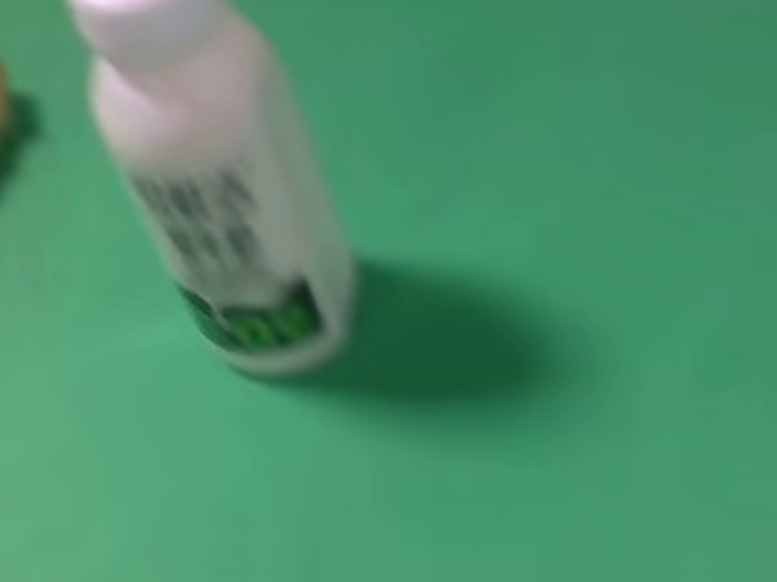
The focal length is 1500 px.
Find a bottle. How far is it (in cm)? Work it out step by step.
Position in the image: (196, 111)
Opposite edges: (128, 184), (294, 102)
Apparent span = sqrt((294 - 128)^2 + (184 - 102)^2) = 185 px
Actual span: about 5.4 cm
Distance from the camera = focal length * actual span / apparent span = 1500 * 5.4 / 185 = 43.8 cm
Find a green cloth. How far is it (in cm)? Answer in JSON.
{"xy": [768, 226], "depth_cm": 49.8}
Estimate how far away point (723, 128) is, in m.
0.532
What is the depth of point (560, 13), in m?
0.591
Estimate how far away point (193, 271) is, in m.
0.454
